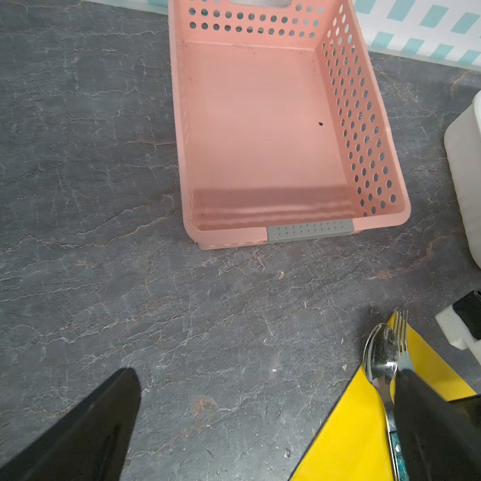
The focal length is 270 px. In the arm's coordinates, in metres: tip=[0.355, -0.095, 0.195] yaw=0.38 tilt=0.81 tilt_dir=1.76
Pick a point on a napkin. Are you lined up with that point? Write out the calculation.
Napkin: at (354, 437)
Spot straight below the gripper: (223, 350)
Offset right in the picture ≈ 0.133 m
Offset up in the picture ≈ -0.078 m
Picture right, in the arm's axes = (cos(yaw), sin(yaw)) = (cos(0.38), sin(0.38)) = (0.929, 0.371)
Picture up, in the arm's axes = (-sin(yaw), cos(yaw)) = (-0.371, 0.929)
Move = offset right × picture right + offset up × picture up = 0.133 × (0.929, 0.371) + (-0.078) × (-0.371, 0.929) = (0.152, -0.023) m
Target = tip + move = (0.355, -0.095) + (0.152, -0.023) = (0.507, -0.118) m
Length of the move = √(0.152² + (-0.023)²) = 0.154 m
Lined up (within 0.02 m)? 0.154 ≥ 0.02, so no
